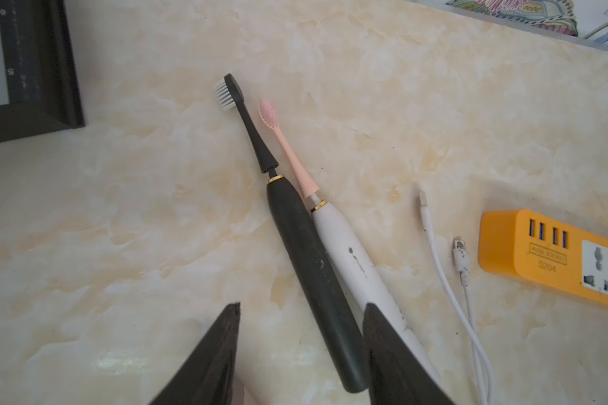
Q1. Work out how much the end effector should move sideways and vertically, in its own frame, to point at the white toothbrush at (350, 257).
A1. right: 32 millimetres / down: 33 millimetres

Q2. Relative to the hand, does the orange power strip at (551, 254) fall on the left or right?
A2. right

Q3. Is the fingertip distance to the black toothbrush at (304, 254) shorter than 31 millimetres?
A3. no

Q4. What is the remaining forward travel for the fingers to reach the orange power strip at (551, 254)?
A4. 81 millimetres

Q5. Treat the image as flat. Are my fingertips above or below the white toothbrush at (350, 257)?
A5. below

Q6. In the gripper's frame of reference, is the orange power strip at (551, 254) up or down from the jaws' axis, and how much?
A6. down: 46 millimetres

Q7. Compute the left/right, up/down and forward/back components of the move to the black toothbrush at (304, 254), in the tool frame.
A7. right: 1 millimetre / down: 28 millimetres / forward: 62 millimetres

